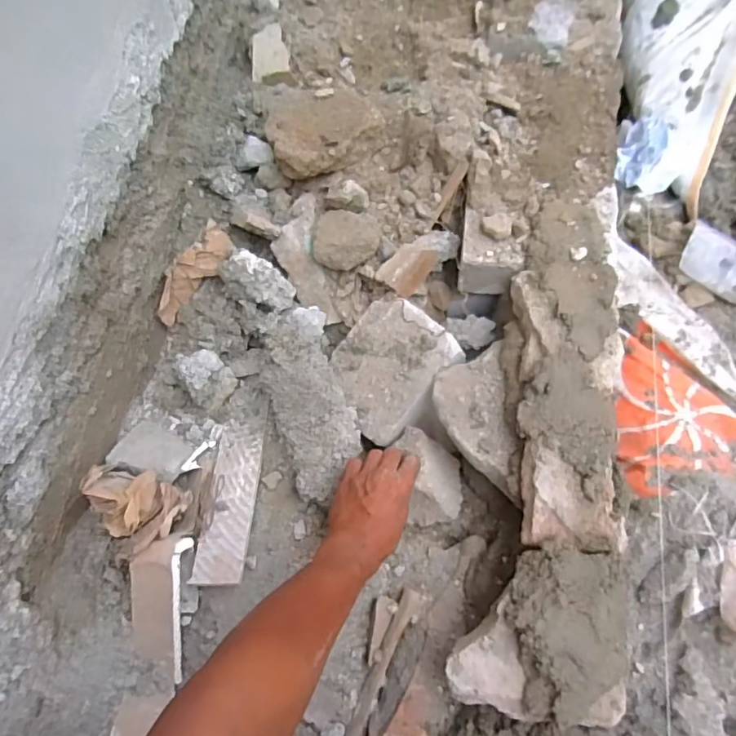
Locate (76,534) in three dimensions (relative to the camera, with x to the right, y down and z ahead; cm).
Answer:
(-32.4, 18.6, 57.0)

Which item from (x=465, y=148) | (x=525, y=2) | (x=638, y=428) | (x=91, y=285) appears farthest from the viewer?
(x=525, y=2)

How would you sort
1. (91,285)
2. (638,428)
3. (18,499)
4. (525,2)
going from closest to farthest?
(18,499)
(91,285)
(638,428)
(525,2)

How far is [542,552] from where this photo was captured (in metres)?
0.49

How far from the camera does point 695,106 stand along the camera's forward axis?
759 millimetres

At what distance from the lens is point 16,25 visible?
0.40 meters

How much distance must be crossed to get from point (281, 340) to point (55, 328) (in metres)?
0.23

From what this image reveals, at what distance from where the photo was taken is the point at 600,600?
46.9cm

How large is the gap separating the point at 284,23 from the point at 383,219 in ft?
1.16

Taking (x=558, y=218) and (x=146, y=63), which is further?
(x=558, y=218)

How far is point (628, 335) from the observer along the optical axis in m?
0.65

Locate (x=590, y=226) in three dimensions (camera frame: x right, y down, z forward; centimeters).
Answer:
(27.8, -17.7, 64.1)

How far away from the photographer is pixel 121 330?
0.61 metres

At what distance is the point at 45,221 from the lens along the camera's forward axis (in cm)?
45.7

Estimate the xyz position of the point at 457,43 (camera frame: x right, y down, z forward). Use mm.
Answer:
(135, -488, 771)

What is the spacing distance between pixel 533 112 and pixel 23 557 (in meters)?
0.83

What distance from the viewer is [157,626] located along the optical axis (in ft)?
1.83

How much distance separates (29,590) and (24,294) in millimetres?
295

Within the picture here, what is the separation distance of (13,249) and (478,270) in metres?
0.50

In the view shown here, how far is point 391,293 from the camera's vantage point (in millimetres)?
683

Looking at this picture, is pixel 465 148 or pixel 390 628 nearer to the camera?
pixel 390 628

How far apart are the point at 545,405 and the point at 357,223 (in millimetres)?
327

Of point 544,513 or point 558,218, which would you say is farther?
point 558,218
